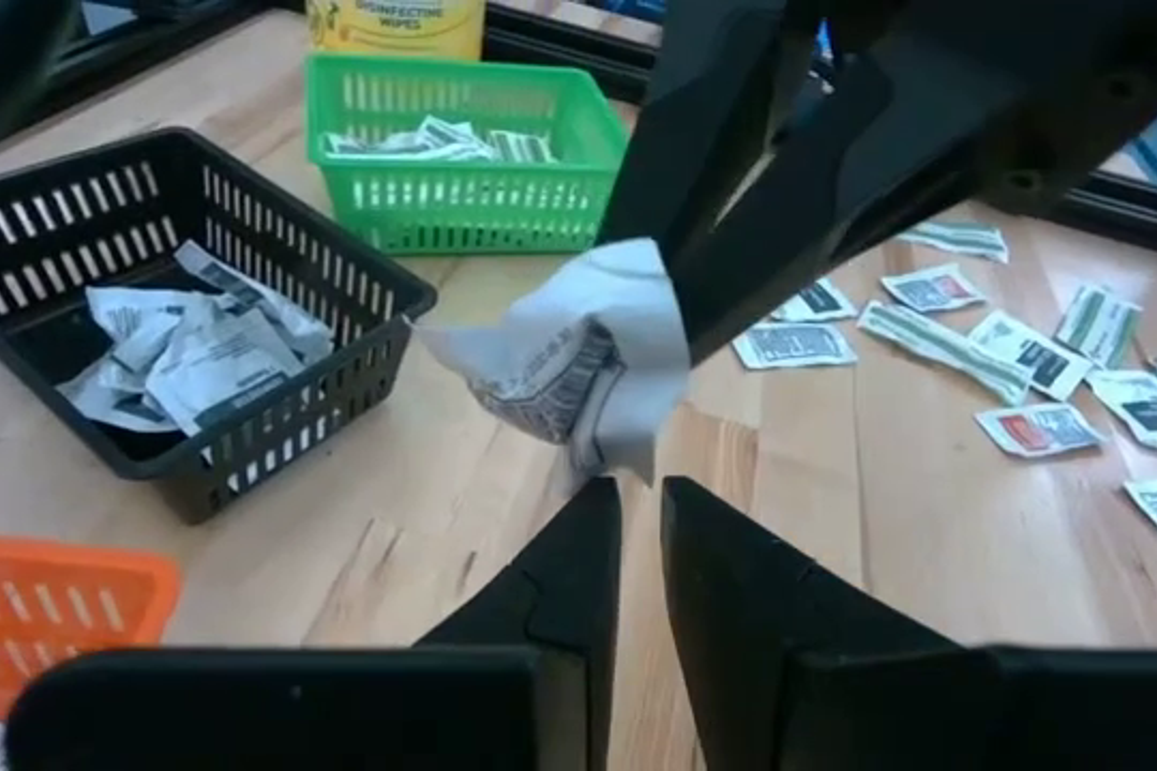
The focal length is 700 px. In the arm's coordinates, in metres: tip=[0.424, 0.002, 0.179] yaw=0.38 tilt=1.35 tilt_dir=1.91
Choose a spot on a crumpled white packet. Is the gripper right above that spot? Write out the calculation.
Crumpled white packet: pixel (585, 352)
Spot straight below the gripper: (643, 512)
Gap right in the image: about -0.014 m
Gap up in the image: about -0.006 m (measured parallel to the ground, though from here the point appears above the landing spot)
Image right, in the arm's axes = (cos(yaw), sin(yaw)) = (cos(0.38), sin(0.38)) = (0.929, 0.371)
Image up, in the arm's axes = (-sin(yaw), cos(yaw)) = (-0.371, 0.929)
Move = gap right * image right + gap up * image up = -0.014 * (0.929, 0.371) + (-0.006) * (-0.371, 0.929) = (-0.011, -0.011) m
Target = tip + move = (0.424, 0.002) + (-0.011, -0.011) = (0.413, -0.009) m
Length of the move = sqrt((-0.011)^2 + (-0.011)^2) = 0.016 m
Lined up (within 0.02 m)? 0.016 < 0.02, so yes
